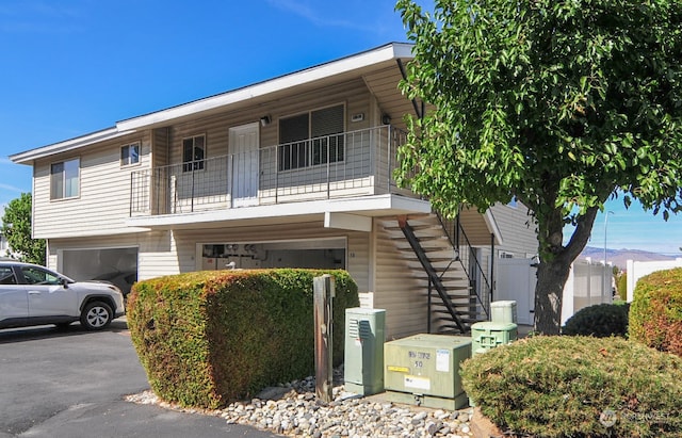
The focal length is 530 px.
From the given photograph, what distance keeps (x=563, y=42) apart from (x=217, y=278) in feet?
14.4

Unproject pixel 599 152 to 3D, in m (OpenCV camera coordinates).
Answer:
(2.26, -0.58, 4.61)

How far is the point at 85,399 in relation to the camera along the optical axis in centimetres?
697

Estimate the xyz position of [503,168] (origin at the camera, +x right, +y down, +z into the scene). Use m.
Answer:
(1.47, -0.45, 4.77)

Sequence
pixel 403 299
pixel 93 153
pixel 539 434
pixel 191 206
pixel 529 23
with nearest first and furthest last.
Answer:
pixel 539 434 → pixel 529 23 → pixel 403 299 → pixel 191 206 → pixel 93 153

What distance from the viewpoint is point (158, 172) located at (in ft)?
46.7

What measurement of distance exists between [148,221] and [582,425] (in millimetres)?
11624

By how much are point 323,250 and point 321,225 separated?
606cm

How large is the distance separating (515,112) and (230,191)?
913 centimetres

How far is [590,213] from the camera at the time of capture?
223 inches

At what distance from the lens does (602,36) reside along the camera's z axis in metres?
4.48

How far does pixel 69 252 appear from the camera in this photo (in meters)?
18.1

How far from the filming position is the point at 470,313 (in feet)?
39.1

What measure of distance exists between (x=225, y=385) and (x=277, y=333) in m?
1.00

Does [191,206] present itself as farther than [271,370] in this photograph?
Yes

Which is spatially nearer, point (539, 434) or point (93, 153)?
point (539, 434)

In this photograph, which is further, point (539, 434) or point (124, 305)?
point (124, 305)

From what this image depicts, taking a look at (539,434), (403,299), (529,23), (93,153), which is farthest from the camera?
(93,153)

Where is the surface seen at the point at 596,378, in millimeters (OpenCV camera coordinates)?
(1879, 1177, 3883)

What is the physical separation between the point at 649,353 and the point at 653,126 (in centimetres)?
199

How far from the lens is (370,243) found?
420 inches

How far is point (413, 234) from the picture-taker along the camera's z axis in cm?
1098

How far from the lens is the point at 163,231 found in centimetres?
1455
